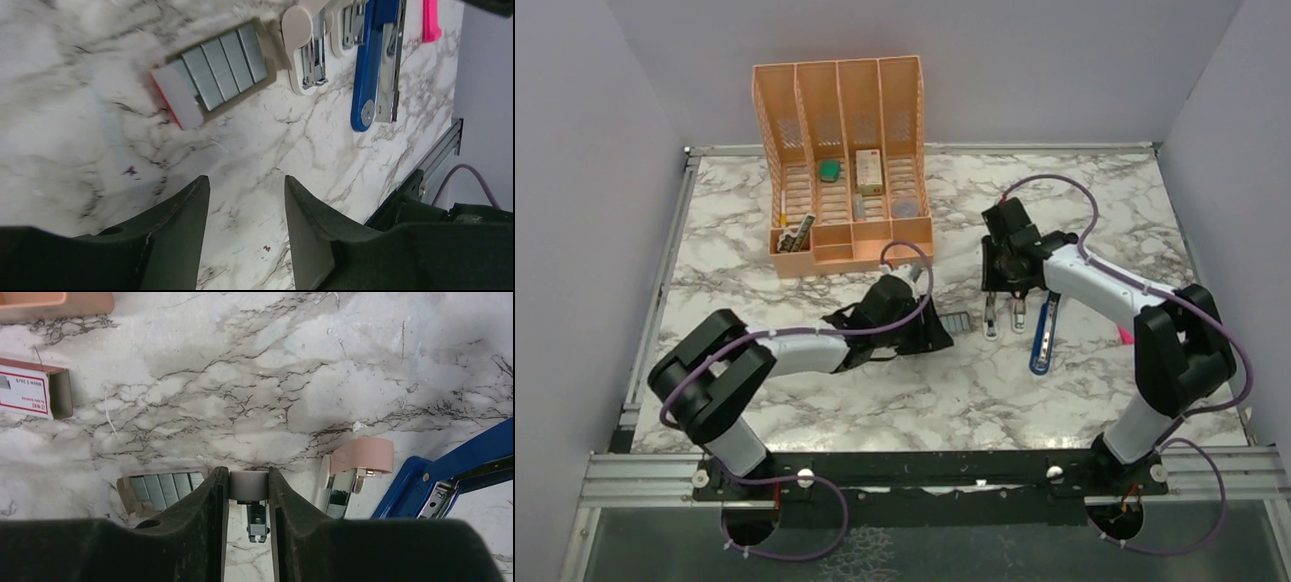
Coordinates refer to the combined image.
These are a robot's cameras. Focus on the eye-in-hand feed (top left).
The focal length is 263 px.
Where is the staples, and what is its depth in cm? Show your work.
Location: (215, 64)
Edge pixels: (210, 42), (232, 97)
Apparent size = √((232 - 210)² + (97 - 42)²) = 59 px
Actual size ≈ 3.4 cm
Distance = focal length · actual size / apparent size = 263 · 3.4 / 59 = 15.2 cm
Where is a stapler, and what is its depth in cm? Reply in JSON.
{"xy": [375, 60], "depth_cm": 26.4}
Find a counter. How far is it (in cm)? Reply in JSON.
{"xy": [73, 139], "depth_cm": 11.9}
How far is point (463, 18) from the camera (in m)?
0.488
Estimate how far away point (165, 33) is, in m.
0.136
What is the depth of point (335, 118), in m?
0.256
